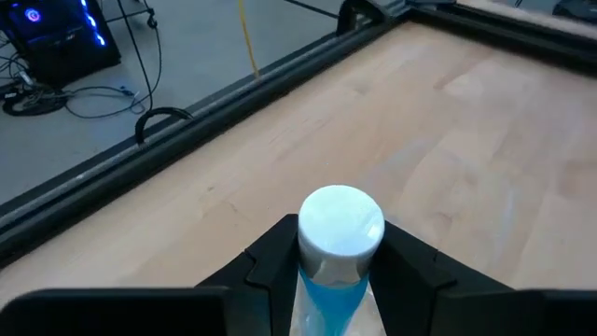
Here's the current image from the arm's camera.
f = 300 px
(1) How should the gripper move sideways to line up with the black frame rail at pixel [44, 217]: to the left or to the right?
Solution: Left.
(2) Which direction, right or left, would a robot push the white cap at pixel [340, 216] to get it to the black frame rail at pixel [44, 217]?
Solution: Left.
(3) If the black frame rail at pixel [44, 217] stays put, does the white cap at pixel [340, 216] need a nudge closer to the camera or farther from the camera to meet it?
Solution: Farther.
